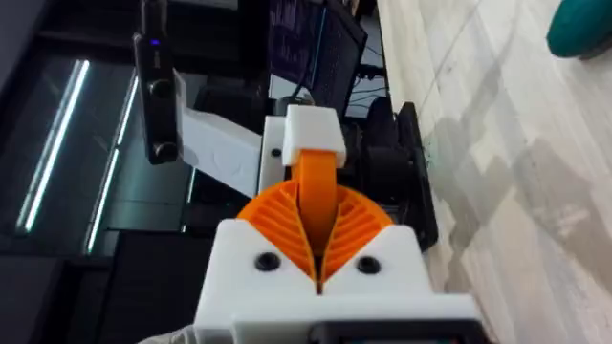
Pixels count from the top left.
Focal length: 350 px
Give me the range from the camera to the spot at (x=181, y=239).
5.9 feet

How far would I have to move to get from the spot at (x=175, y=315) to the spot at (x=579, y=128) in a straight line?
5.8 feet

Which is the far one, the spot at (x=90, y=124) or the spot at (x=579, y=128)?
the spot at (x=90, y=124)

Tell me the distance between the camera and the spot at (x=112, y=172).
9.0 feet

